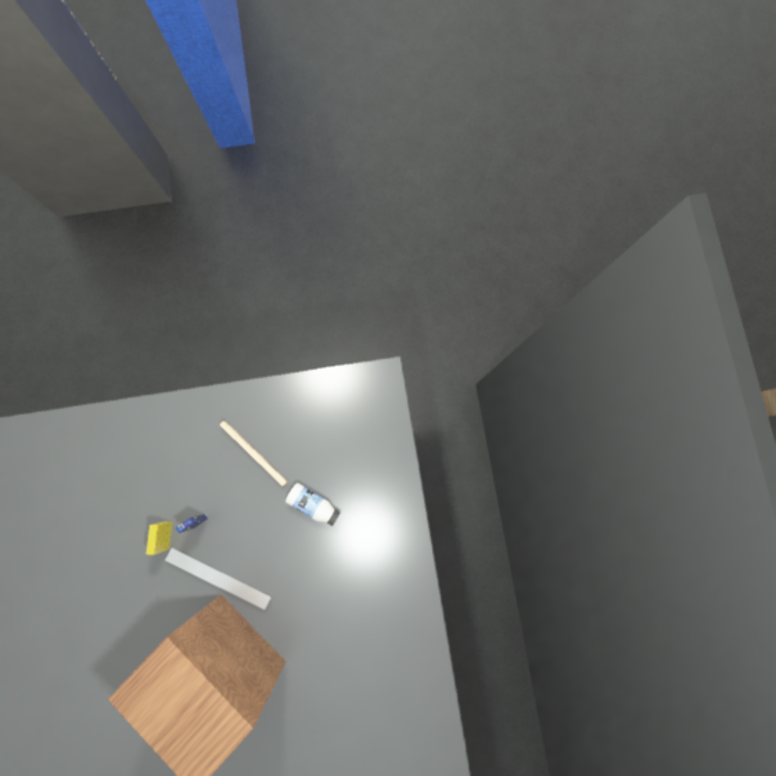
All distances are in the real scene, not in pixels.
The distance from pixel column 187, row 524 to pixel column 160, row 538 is 7.5 cm.
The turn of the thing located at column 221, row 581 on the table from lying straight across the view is 25 degrees.
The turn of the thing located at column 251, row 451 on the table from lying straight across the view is 43 degrees.
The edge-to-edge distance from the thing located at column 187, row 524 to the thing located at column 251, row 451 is 14.7 cm.
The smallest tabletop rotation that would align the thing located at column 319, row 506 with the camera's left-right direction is 30 degrees.
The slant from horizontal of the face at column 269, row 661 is 90 degrees.
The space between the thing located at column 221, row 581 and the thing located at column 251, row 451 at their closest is 19.8 cm.
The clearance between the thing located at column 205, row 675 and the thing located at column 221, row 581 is 1.4 cm.
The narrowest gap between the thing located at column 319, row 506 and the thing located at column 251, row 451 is 2.1 cm.
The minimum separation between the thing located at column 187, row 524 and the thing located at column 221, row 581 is 4.8 cm.
